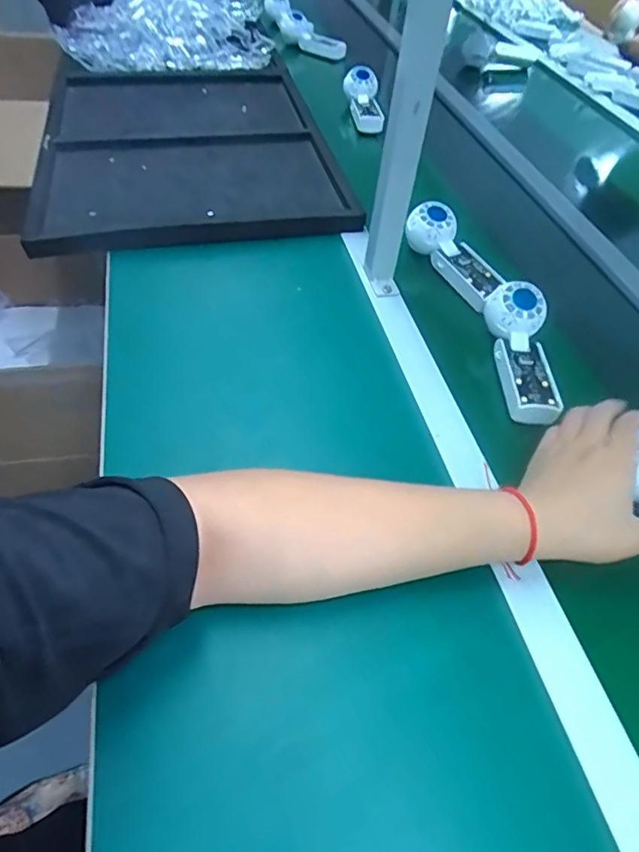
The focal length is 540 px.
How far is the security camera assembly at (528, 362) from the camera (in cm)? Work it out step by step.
Opposite edges: (510, 281), (534, 425)
Physical size ~ 15.0 cm
Size in pixels = sqrt((534 - 510)**2 + (425 - 281)**2) = 146 px
Depth = focal length * physical size / size in pixels = 540 * 15.0 / 146 = 55.5 cm
